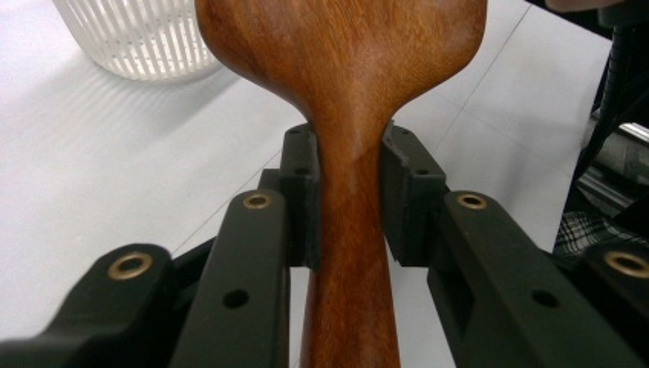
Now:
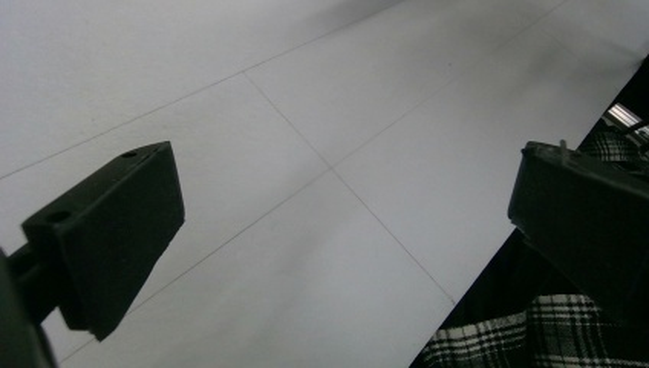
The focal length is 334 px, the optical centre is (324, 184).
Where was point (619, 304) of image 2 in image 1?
on the gripper
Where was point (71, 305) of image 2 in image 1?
on the gripper
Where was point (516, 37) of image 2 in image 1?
[444, 137]
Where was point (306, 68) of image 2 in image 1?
hidden
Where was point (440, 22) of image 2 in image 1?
hidden
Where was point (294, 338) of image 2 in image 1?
out of view
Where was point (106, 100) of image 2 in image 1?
out of view
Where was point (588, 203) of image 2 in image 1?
on the gripper
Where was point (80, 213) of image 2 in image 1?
on the gripper
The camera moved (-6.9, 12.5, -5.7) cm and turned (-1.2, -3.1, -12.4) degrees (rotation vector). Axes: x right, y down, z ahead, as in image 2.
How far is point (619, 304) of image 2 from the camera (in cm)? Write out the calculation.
In image 1: it moves with the camera, so can't triangulate
Estimated depth ≈ 6.2 cm
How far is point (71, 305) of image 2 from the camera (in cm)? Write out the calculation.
In image 1: it moves with the camera, so can't triangulate
Estimated depth ≈ 5.7 cm
